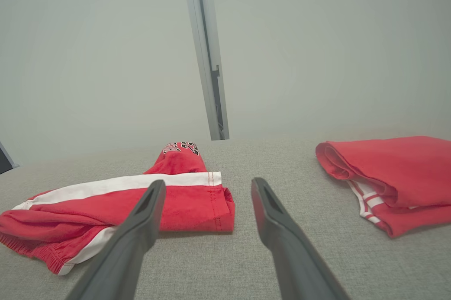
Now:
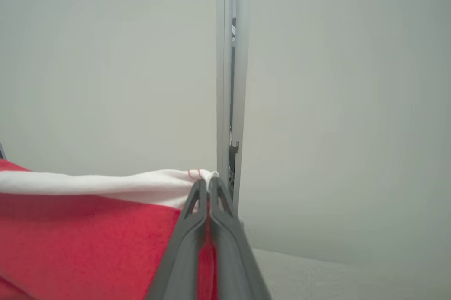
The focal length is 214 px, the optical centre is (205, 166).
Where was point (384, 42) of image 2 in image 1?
out of view
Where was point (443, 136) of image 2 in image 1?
[357, 22]
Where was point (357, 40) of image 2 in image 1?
out of view
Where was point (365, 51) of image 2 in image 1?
out of view
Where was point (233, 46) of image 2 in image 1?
out of view
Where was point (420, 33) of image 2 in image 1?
out of view
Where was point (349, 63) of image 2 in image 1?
out of view
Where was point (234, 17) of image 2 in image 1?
out of view
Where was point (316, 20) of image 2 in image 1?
out of view
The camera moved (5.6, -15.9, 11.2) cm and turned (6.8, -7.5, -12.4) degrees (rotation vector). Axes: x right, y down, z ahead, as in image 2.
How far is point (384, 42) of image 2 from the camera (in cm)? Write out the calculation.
Match in image 1: out of view, so can't triangulate
Estimated depth ≈ 40.6 cm
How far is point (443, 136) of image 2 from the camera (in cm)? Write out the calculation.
Match in image 1: (357, 22)
Lens distortion: too large to triangulate
Estimated depth ≈ 42.4 cm
